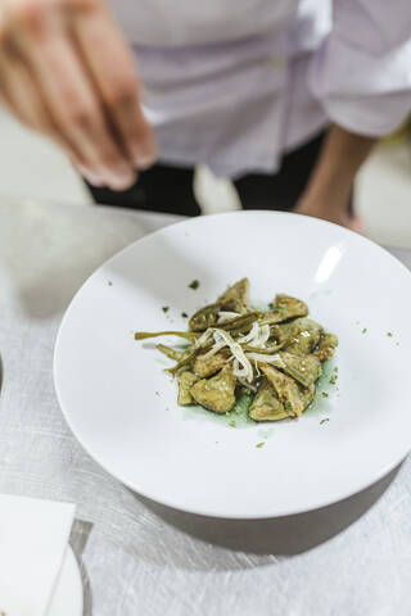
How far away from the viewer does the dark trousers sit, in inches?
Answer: 46.3
